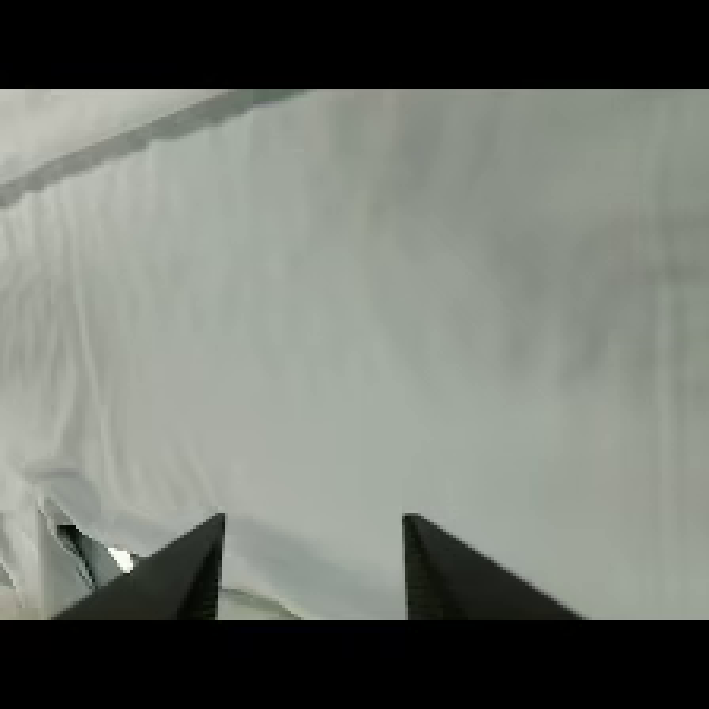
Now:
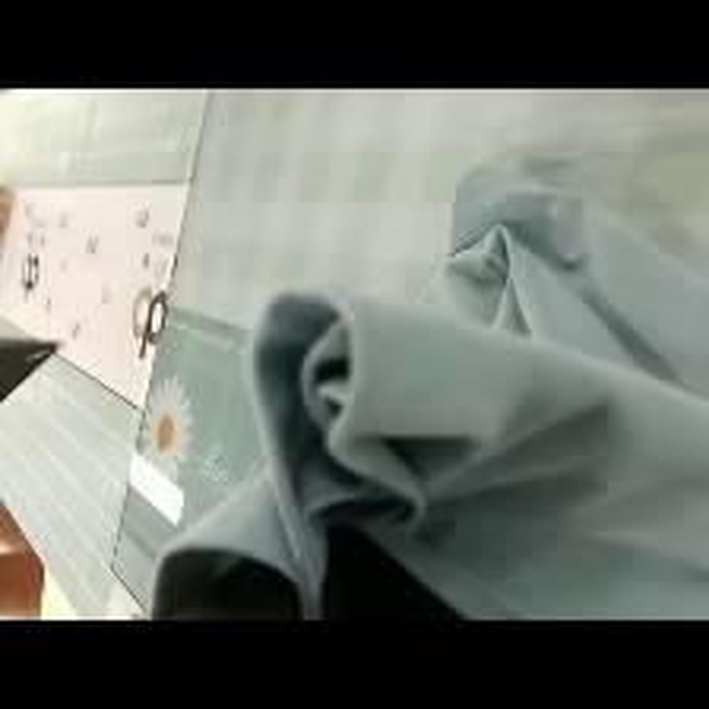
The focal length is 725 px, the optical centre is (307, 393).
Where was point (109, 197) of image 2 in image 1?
out of view
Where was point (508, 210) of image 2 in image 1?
out of view
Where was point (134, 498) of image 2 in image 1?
out of view
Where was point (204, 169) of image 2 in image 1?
out of view
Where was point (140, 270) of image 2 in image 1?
out of view
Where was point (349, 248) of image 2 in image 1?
out of view
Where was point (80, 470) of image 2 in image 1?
out of view
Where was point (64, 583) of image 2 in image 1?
out of view
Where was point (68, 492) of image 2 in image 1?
out of view
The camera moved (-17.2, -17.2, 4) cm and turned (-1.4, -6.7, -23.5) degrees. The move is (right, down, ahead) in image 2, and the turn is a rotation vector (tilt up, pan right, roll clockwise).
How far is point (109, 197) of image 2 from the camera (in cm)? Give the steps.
Same point in image 1: out of view, so can't triangulate
Depth ≈ 103.8 cm
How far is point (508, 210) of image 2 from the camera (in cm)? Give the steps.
Same point in image 1: out of view, so can't triangulate
Depth ≈ 42.2 cm
